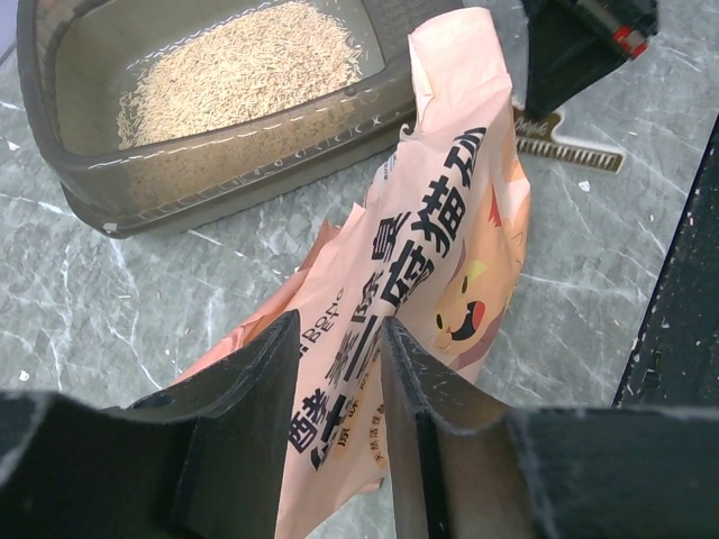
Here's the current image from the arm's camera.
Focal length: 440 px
The distance separating the litter box at [83, 49] from the fingertips is 44.2cm.
The depth of the bag at [430, 255] is 17.5cm.
The off-center distance of the bag at [430, 255] from the gripper centerline is 3.4cm to the right.
